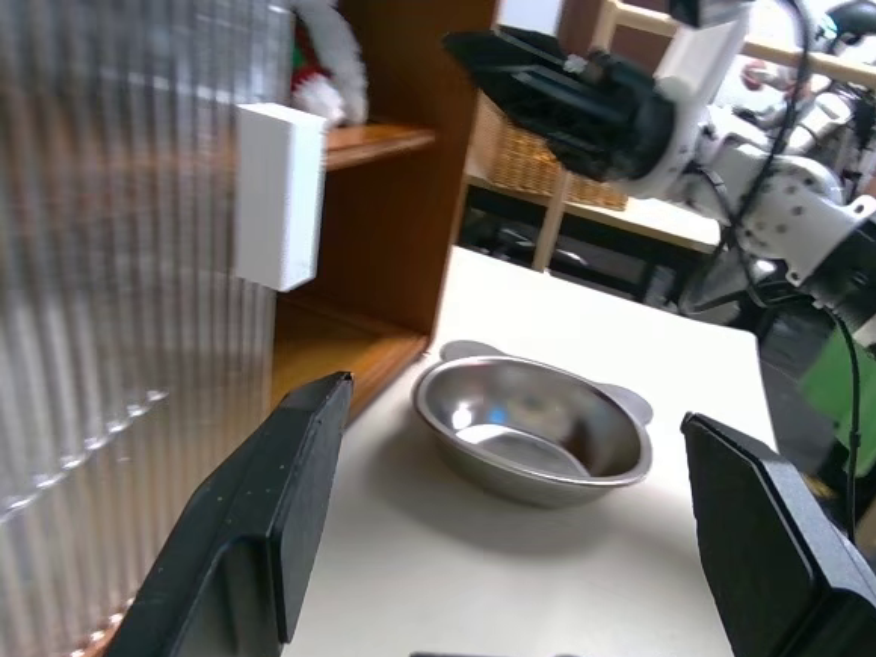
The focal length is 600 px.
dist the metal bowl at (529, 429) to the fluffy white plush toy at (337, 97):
237 millimeters
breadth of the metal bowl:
139 millimeters
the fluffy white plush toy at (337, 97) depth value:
294 millimeters
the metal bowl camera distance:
412 millimeters
